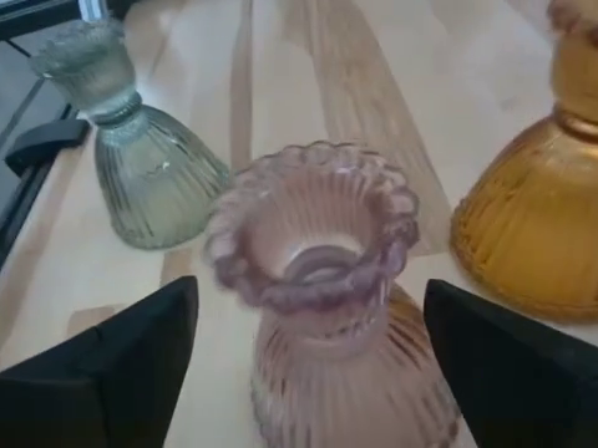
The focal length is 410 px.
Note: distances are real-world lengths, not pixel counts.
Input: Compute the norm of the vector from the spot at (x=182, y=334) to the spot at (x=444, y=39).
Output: That's roughly 25.5 centimetres.
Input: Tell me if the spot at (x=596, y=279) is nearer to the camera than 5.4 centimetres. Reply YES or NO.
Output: NO
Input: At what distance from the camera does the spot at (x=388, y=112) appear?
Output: Roughly 22.8 centimetres from the viewpoint.
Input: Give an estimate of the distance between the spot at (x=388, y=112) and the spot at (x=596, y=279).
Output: Roughly 13.3 centimetres in a straight line.
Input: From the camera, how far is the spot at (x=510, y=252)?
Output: Approximately 13.8 centimetres.
